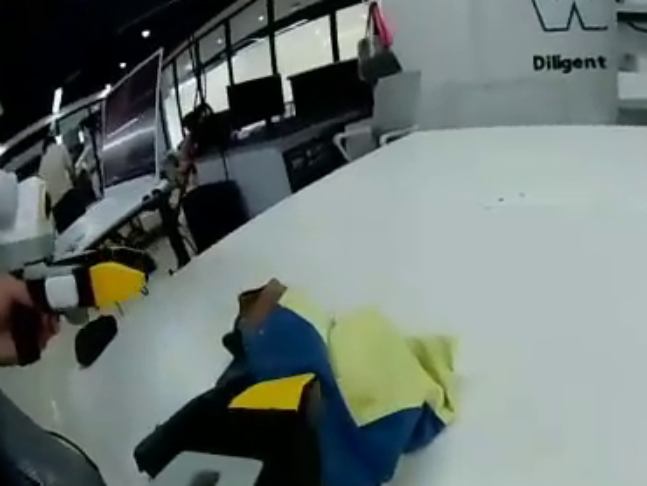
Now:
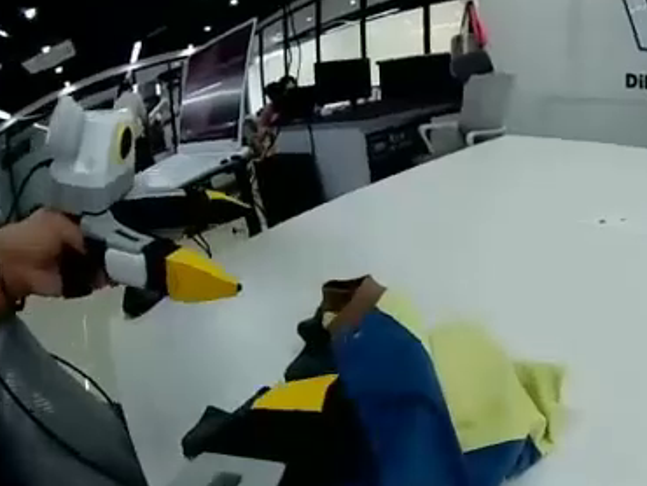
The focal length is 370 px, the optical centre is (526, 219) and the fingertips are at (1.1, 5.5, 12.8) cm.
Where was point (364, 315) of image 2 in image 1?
[267, 313]
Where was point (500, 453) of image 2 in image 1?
[396, 423]
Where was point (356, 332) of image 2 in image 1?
[260, 329]
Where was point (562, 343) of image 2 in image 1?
[464, 319]
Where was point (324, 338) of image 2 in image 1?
[241, 343]
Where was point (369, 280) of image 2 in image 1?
[274, 282]
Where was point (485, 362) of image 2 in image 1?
[378, 340]
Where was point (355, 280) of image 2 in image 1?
[264, 286]
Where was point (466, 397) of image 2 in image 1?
[362, 375]
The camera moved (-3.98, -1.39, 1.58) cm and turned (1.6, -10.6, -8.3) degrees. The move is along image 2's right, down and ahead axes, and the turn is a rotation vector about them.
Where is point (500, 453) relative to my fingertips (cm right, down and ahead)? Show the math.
Same point in image 1: (396, 423)
Lens distortion: too large to triangulate
Depth by eye ≈ 16.1 cm
Right of the camera ≈ -1.3 cm
Down from the camera ≈ 11.9 cm
Offset = (right, down, depth) - fingertips = (-1.3, 11.9, 16.1) - (1.1, 5.5, 12.8) = (-2.4, 6.4, 3.3) cm
Between the fingers? no
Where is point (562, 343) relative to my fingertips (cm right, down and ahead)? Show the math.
Same point in image 1: (464, 319)
Lens distortion: too large to triangulate
Depth by eye ≈ 29.1 cm
Right of the camera ≈ 2.9 cm
Down from the camera ≈ 10.2 cm
Offset = (right, down, depth) - fingertips = (2.9, 10.2, 29.1) - (1.1, 5.5, 12.8) = (1.8, 4.7, 16.3) cm
Between the fingers? no
